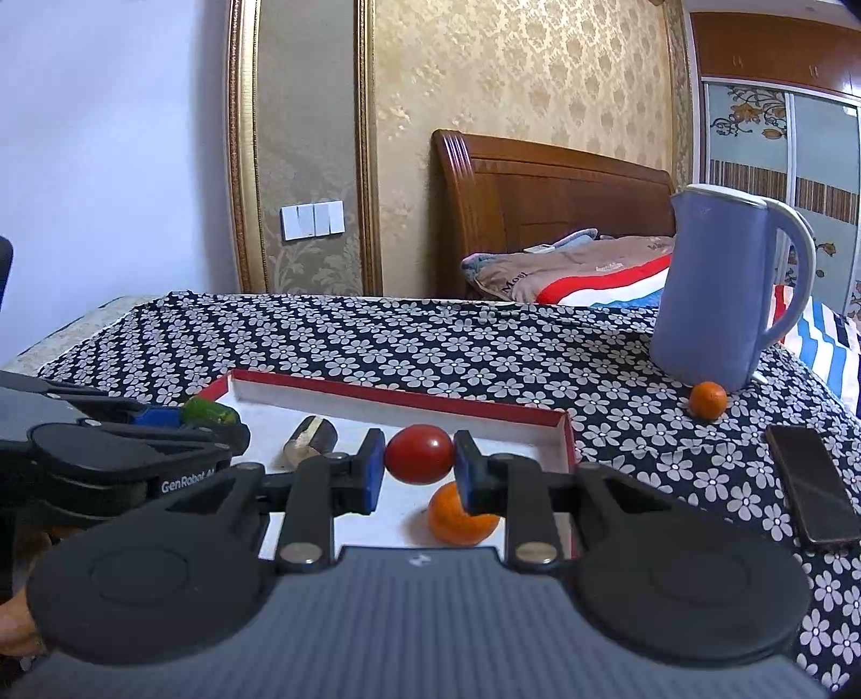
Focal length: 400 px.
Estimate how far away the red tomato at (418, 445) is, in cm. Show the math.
True size ≈ 2.1 cm
Edge pixels: (418, 424), (418, 484)
Size in pixels = 484 - 424 = 60 px
Depth = focal length × true size / size in pixels = 400 × 2.1 / 60 = 14.0 cm
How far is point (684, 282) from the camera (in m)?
0.40
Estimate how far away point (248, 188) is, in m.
0.90
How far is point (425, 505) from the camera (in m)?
0.27
